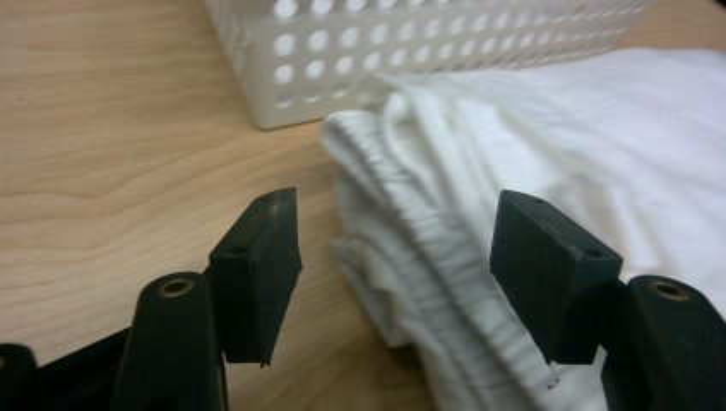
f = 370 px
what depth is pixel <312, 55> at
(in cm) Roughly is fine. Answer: about 16 centimeters
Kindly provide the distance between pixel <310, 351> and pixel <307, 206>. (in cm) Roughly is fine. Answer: about 7 centimeters
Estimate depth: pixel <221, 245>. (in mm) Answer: about 74 millimeters
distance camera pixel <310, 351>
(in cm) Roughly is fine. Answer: about 14 centimeters
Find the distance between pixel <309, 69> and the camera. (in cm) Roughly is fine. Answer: about 17 centimeters
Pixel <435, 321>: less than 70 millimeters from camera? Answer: no
